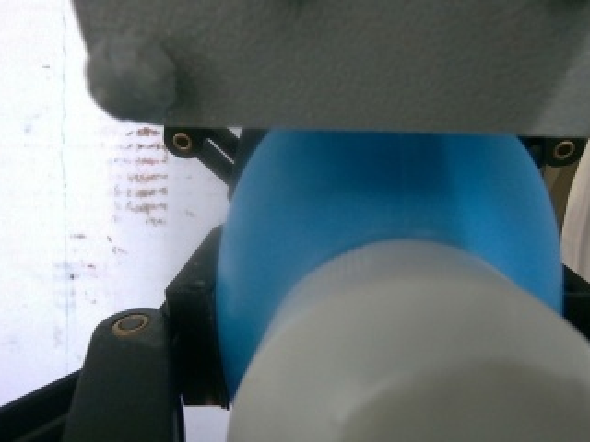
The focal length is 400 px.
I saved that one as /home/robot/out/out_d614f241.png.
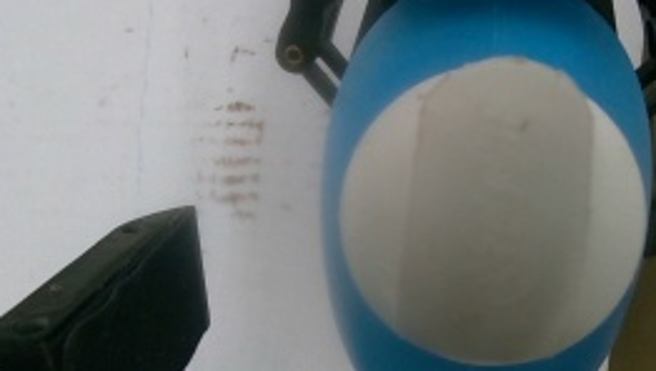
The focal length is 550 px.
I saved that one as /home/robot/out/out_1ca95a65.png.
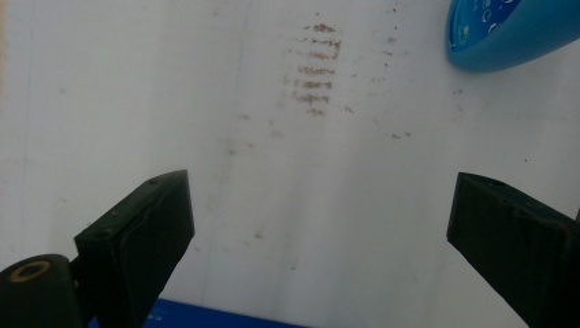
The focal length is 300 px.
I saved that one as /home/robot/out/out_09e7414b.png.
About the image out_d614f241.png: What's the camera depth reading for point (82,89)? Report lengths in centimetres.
30.2 centimeters
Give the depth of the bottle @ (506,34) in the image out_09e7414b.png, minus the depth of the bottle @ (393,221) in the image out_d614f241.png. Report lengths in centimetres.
10.2 centimeters
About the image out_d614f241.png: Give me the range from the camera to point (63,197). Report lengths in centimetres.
31.0 centimeters
